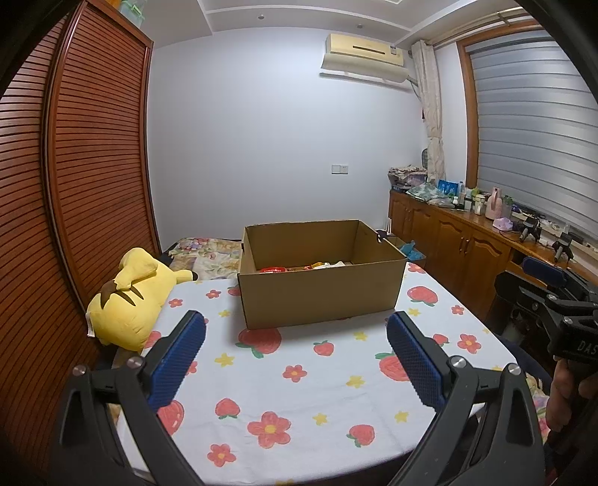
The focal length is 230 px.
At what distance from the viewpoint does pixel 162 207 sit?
2045 millimetres

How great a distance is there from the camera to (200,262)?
119.1 centimetres

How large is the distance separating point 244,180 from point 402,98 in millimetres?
1906

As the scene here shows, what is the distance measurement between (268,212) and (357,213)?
0.925m

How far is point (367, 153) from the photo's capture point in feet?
6.920

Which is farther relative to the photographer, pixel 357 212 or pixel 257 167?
pixel 357 212

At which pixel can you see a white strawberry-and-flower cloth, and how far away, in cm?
[299,392], 28.0 cm

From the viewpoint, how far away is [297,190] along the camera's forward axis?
2.183m

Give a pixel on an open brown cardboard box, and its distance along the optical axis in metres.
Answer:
(321, 299), 0.391 metres

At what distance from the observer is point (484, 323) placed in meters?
1.073

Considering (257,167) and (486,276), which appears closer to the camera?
(486,276)

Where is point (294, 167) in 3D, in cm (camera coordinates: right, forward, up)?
(-2.7, 209.0, 76.7)

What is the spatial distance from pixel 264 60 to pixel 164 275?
2095mm

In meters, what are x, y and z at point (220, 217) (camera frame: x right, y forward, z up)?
(-0.764, 2.184, 0.305)

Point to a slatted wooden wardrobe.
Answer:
(75, 186)

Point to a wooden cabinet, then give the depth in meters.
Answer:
[459,243], 1.336 meters

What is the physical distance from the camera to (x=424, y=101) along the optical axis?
164.7cm

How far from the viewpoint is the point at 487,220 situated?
1.233 meters

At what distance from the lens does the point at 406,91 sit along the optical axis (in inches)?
73.44

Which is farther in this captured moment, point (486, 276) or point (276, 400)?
point (486, 276)

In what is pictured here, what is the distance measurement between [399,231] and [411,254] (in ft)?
1.372

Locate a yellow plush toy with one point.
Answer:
[130,303]
